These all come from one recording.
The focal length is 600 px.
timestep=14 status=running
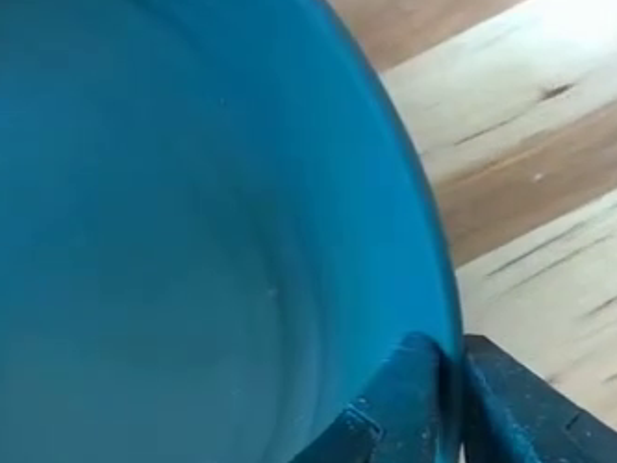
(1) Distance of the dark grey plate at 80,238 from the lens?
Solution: Maybe 13.2 cm.
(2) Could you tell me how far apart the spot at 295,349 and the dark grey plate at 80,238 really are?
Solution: Roughly 5.0 cm.
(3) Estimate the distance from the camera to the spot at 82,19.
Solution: It's about 12.2 cm away.
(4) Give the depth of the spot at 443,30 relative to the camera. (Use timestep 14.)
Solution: The spot at 443,30 sits about 11.7 cm away.
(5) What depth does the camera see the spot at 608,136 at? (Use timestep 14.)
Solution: 12.0 cm from the camera.
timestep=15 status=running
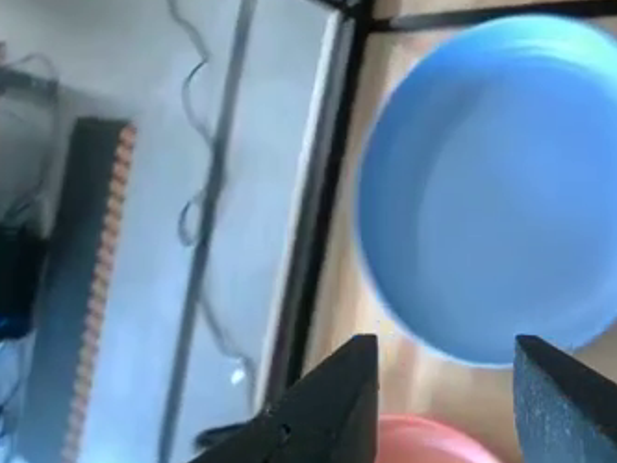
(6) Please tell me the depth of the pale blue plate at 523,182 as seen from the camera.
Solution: I'd estimate 34.2 cm.
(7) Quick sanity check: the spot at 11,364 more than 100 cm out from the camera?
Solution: yes
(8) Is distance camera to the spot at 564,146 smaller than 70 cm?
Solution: yes
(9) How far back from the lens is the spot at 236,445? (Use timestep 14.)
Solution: The spot at 236,445 sits about 14.1 cm away.
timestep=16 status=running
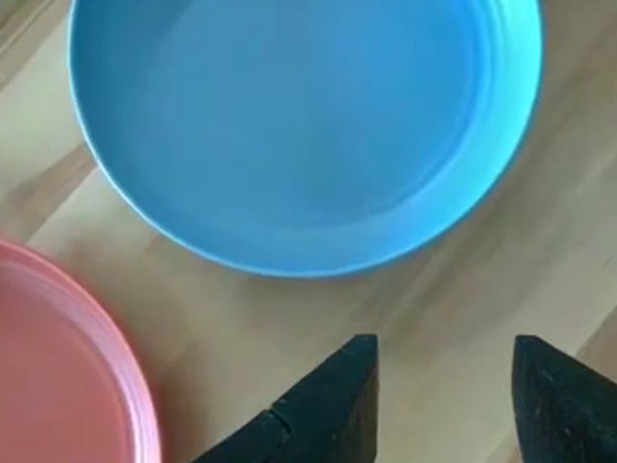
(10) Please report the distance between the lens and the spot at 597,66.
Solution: Its depth is about 26.9 cm.
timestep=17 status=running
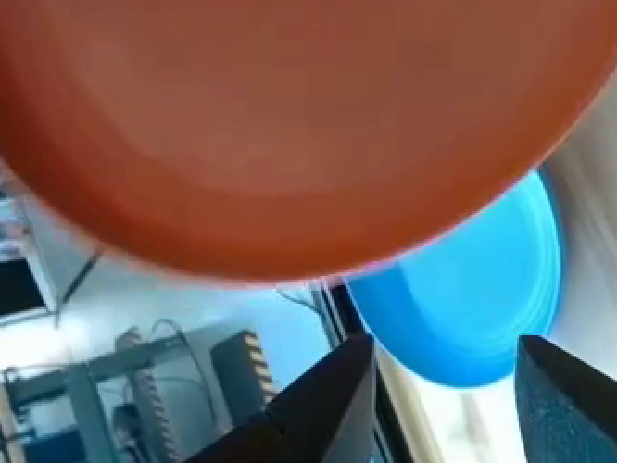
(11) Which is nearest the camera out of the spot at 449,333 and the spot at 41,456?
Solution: The spot at 449,333 is the nearer one.
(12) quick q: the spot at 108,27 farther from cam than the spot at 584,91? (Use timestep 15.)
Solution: yes
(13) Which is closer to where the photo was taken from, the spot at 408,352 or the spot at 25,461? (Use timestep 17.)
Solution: The spot at 408,352.
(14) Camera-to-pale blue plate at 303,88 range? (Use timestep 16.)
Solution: Approximately 28.3 cm.
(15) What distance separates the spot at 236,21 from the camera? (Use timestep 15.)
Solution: Looks like 203.0 cm.
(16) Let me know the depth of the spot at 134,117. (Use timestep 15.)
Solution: It's about 240.7 cm away.
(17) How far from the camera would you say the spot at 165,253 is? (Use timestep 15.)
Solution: Its depth is about 215.9 cm.
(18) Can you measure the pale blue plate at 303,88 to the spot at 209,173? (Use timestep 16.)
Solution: Looks like 5.8 cm.
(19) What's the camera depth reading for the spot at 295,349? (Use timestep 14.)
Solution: It's about 13.3 cm away.
